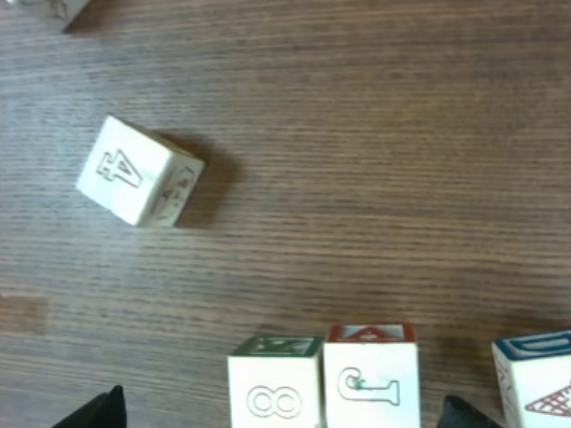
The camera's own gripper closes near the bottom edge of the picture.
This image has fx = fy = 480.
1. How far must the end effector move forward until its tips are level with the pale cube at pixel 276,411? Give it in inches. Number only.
1.8
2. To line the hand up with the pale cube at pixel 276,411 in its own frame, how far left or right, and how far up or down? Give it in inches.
left 0.1, down 1.7
